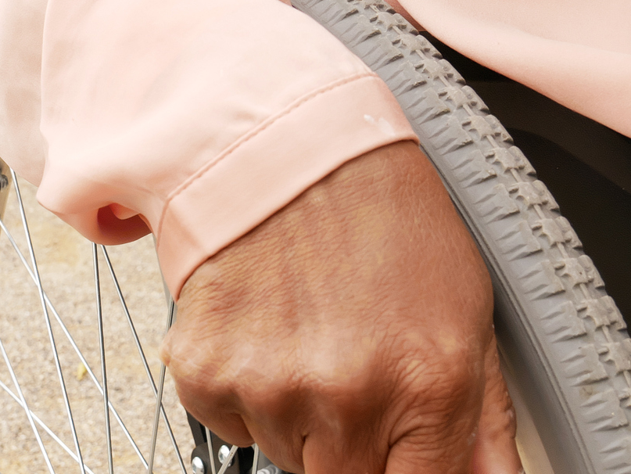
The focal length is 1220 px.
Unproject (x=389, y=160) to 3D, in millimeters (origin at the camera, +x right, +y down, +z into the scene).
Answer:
(33, -34, 552)

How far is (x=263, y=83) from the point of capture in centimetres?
56

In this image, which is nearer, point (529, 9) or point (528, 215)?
point (528, 215)

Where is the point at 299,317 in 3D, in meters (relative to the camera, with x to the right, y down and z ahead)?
(-0.01, 0.04, 0.54)

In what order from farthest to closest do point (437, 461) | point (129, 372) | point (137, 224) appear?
point (129, 372)
point (137, 224)
point (437, 461)

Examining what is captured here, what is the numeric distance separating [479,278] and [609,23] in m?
0.24

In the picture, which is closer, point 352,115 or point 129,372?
point 352,115

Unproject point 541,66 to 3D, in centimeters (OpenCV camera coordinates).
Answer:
(12, -9, 67)

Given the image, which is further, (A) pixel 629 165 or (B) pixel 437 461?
(A) pixel 629 165

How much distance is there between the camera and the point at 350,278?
528 millimetres

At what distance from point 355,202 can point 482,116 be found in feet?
0.32

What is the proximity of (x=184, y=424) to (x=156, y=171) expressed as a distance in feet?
6.10

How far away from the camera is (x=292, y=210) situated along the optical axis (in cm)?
55

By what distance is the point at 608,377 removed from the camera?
1.77 feet

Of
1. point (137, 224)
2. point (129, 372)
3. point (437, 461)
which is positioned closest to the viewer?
point (437, 461)

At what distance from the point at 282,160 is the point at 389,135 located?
50 millimetres

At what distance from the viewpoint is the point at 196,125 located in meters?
0.56

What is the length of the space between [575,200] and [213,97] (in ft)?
0.98

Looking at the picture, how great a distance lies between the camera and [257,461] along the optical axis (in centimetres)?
104

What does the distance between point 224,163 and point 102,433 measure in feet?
6.19

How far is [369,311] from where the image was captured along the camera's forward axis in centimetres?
52

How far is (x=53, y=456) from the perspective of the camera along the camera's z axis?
93.8 inches

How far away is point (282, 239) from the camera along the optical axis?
55cm
